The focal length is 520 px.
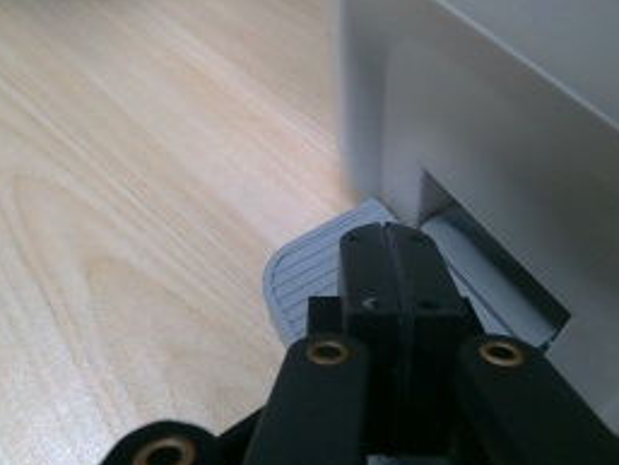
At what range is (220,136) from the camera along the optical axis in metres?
0.16

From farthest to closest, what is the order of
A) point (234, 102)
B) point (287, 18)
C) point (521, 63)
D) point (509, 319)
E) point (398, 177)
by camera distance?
point (287, 18)
point (234, 102)
point (398, 177)
point (509, 319)
point (521, 63)

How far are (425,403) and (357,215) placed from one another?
0.05 metres

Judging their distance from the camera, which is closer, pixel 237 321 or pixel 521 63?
pixel 521 63

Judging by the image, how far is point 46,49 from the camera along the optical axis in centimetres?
19.5

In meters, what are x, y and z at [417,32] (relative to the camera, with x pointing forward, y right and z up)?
(0.079, 0.017, 0.031)

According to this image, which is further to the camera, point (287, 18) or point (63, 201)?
point (287, 18)

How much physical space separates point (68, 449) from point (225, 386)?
33 millimetres

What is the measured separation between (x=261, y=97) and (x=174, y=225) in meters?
0.06

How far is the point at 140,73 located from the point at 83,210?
0.06m

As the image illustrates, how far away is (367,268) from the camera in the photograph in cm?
8.5

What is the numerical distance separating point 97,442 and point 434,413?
73mm

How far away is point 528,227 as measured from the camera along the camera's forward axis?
0.08 metres

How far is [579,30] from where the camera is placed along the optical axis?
4.8 centimetres

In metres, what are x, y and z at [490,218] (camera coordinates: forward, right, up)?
(0.085, 0.030, 0.002)

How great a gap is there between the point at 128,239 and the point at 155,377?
4.0 cm

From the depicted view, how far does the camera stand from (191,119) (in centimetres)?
16.8

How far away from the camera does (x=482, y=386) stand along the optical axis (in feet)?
0.20

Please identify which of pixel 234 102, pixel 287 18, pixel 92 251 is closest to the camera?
pixel 92 251

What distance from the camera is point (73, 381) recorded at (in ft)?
0.38

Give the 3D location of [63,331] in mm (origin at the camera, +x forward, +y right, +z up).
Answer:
(124, -57, -23)

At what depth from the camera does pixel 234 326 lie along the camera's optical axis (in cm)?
12.3

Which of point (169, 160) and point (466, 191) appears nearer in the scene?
point (466, 191)
